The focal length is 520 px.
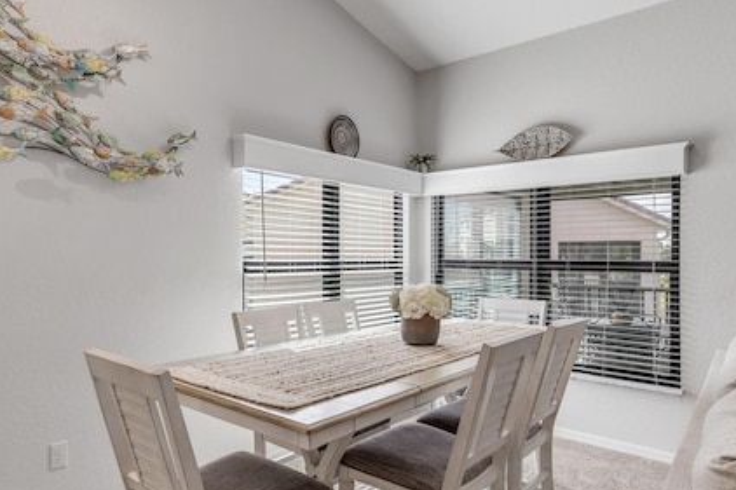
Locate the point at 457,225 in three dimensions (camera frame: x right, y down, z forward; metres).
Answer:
(0.71, -0.15, 4.26)

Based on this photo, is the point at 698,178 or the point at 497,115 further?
the point at 497,115

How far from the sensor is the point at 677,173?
10.5 feet

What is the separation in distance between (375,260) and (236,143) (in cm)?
157

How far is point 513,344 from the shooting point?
1.62m

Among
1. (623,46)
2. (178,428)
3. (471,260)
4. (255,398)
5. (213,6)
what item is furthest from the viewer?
(471,260)

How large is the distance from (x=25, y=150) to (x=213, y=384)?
135 cm

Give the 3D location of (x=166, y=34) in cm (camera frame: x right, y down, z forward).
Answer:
(-105, -109, 266)

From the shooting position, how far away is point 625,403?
3.44m

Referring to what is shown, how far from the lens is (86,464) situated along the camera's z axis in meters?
2.31

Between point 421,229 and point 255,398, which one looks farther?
point 421,229

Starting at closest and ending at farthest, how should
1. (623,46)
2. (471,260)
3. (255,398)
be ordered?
(255,398), (623,46), (471,260)

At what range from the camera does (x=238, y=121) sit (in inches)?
118

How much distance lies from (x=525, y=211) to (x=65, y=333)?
305 cm

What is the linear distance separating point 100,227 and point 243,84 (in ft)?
3.92

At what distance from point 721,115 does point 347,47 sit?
7.72 feet

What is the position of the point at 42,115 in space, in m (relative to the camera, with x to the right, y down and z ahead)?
(-1.38, -0.54, 2.13)

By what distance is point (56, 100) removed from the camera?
7.19 feet

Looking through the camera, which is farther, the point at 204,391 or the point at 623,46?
the point at 623,46

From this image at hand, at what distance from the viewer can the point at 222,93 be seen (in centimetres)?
291

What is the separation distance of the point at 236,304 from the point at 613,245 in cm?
244

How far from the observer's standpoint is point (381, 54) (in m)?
4.12

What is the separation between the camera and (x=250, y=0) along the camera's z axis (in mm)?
3098
